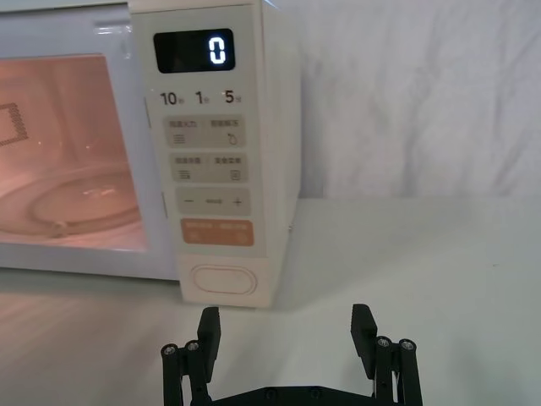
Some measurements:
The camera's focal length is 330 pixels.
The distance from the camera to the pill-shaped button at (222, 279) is 28.0cm.
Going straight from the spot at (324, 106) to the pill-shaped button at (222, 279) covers 37.5cm.
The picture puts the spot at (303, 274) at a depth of 35.4cm.
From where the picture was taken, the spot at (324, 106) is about 55.0cm away.
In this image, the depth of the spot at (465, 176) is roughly 56.9cm.
